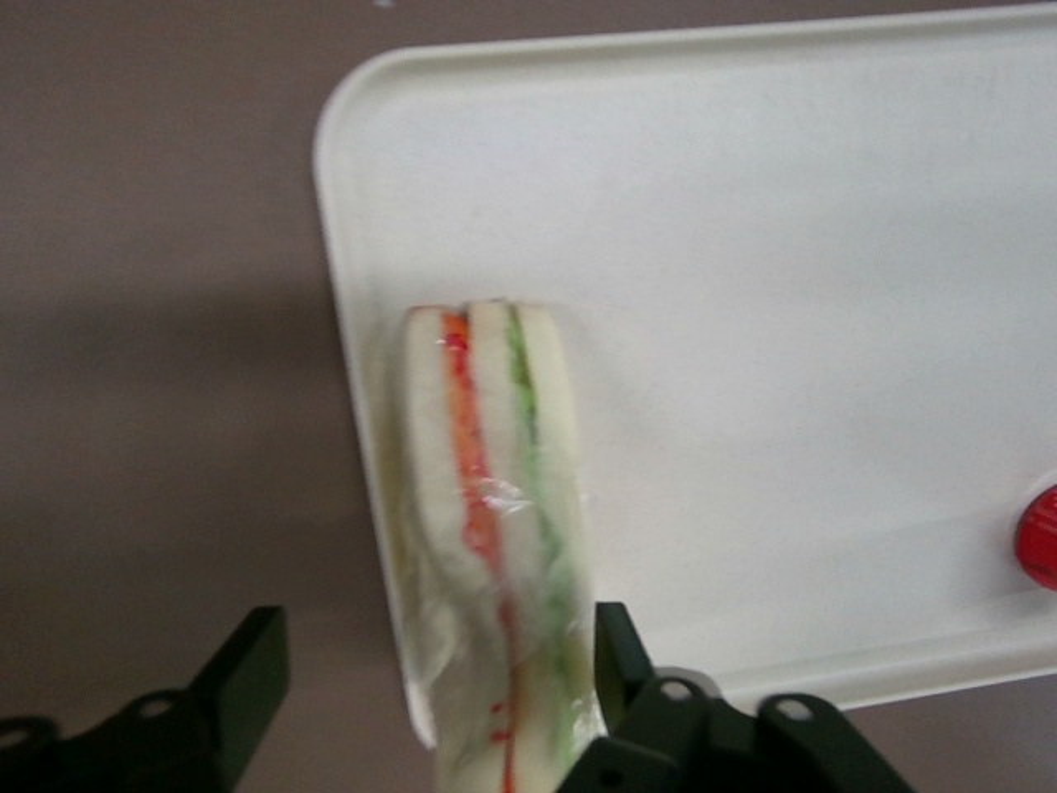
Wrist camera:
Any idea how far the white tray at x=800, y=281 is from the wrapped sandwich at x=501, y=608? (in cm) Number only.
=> 16.4
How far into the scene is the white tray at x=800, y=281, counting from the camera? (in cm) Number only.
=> 23.6
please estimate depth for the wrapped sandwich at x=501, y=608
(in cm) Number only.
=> 15.4
